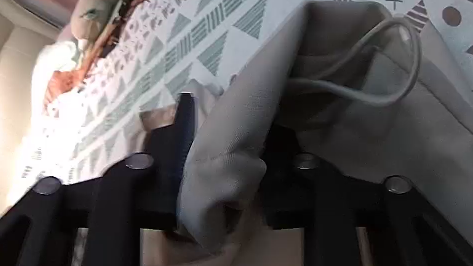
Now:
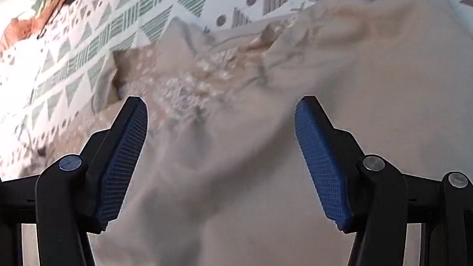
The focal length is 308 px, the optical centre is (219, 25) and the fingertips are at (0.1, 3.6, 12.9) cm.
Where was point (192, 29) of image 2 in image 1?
[206, 91]
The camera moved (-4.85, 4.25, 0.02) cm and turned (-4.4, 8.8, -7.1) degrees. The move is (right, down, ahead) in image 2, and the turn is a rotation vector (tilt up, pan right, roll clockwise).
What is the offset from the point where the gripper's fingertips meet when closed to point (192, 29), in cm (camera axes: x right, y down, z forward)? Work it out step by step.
Match in image 1: (206, 91)
Lens distortion: small
Without the rotation = (206, 91) rotated by (4.4, -8.8, 7.1) degrees = (152, 63)
Disparity in x = 152 − 192 = -40 px
Pixels from centre = 152 − 219 = -67 px
Depth = (focal length × move right − pixels from centre × move ahead) / disparity = (308 × (-4.85) − (-67) × 0.02) / (-40) = (-1493.8 − (-1.34)) / (-40) = -1492.46 / (-40) = 37.3 cm
Right of the camera = (x − centre x) × depth / focal length = (192 − 219) × 37.3 / 308 = -3.3 cm
Down from the camera = (y − centre y) × depth / focal length = (29 − 25) × 37.3 / 308 = 0.5 cm
Offset = (right, down, depth) − fingertips = (-3.3, 0.5, 37.3) − (0.1, 3.6, 12.9) = (-3.4, -3.1, 24.4) cm
Would closing now pinch that exact spot? no
